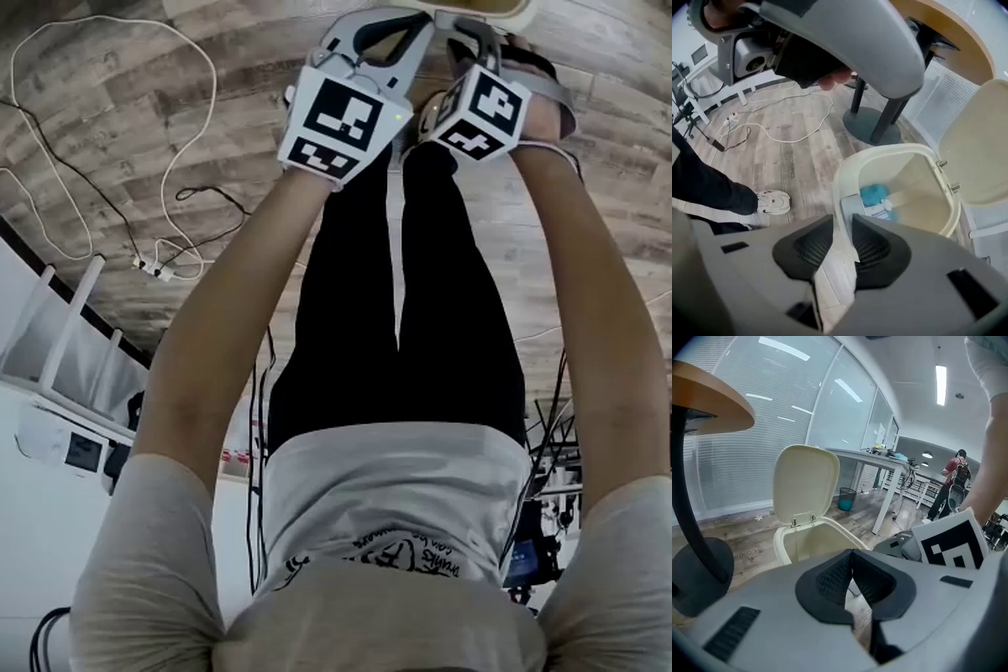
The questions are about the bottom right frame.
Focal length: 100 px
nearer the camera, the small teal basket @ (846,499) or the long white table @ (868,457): the long white table
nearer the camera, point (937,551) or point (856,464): point (937,551)
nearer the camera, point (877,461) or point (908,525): point (877,461)
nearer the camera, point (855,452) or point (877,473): point (855,452)
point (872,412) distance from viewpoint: 1.41 meters
